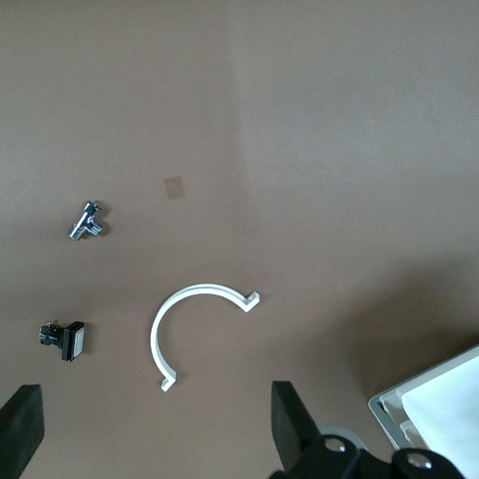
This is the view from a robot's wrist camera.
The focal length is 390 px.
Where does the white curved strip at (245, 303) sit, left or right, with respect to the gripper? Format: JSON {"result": "right"}
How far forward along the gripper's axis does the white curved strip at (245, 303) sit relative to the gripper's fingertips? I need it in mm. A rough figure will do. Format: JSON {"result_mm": 376}
